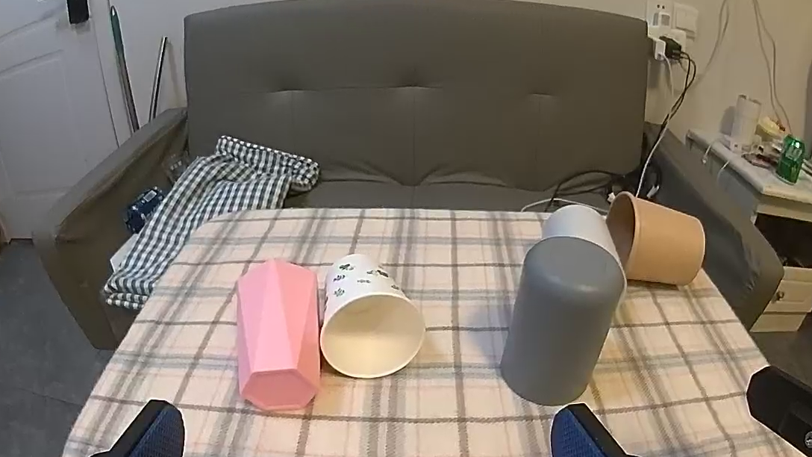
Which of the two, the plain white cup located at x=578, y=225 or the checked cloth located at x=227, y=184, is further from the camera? checked cloth
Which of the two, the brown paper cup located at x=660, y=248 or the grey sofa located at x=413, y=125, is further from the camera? grey sofa
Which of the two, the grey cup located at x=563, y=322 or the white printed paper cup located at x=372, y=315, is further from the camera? white printed paper cup
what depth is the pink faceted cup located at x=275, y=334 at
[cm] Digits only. 29.3
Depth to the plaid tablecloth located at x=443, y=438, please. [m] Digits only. 0.282
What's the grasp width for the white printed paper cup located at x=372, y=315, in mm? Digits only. 71
